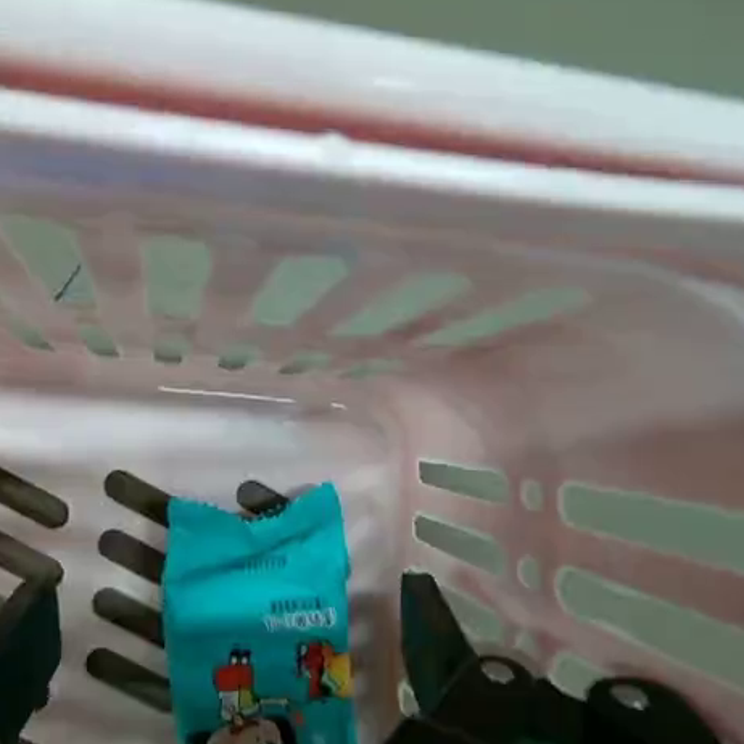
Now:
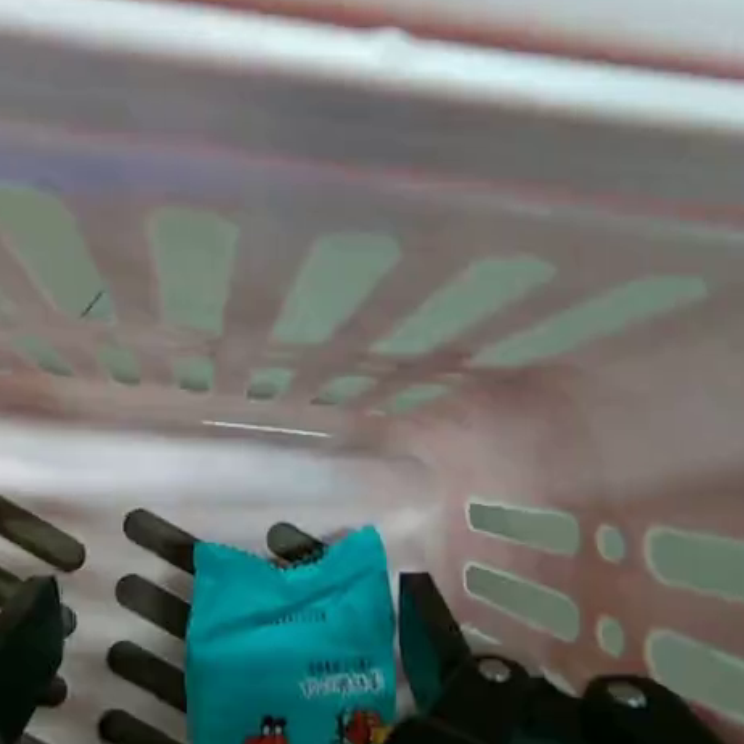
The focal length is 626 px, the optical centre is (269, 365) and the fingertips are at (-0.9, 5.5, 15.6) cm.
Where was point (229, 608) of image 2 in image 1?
[200, 556]
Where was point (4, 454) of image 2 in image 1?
out of view
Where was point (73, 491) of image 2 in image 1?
[56, 455]
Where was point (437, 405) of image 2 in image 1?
[389, 376]
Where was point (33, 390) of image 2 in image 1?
[15, 361]
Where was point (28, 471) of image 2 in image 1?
[12, 436]
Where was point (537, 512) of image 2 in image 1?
[475, 469]
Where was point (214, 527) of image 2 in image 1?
[187, 484]
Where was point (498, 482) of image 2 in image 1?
[444, 443]
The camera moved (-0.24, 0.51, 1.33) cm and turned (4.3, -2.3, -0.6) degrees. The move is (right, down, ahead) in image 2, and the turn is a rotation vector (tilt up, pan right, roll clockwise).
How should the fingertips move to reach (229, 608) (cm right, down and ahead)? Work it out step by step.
In image 1: (200, 556)
Lens distortion: small
Corrected for the turn = (200, 556) rotated by (-4.3, 2.3, 0.6) degrees = (222, 607)
Disparity in x = 222 - 229 = -7 px, too small to triangulate
Depth: about 15.5 cm
Right of the camera = (x - centre x) * depth / focal length = (229 - 269) * 15.5 / 626 = -1.0 cm
Down from the camera = (y - centre y) * depth / focal length = (608 - 365) * 15.5 / 626 = 6.0 cm
From the fingertips = (right, down, depth) - fingertips = (-1.0, 6.0, 15.5) - (-0.9, 5.5, 15.6) = (-0.1, 0.5, -0.1) cm
Is that point where the fingertips would close? yes
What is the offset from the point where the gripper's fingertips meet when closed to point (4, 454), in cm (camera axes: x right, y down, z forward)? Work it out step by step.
In image 1: out of view, so can't triangulate
Depth: about 17.7 cm
Right of the camera = (x - centre x) * depth / focal length = (4 - 269) * 17.7 / 626 = -7.5 cm
Down from the camera = (y - centre y) * depth / focal length = (454 - 365) * 17.7 / 626 = 2.5 cm
From the fingertips = (right, down, depth) - fingertips = (-7.5, 2.5, 17.7) - (-0.9, 5.5, 15.6) = (-6.6, -3.0, 2.1) cm
Is that point where the fingertips would close? no
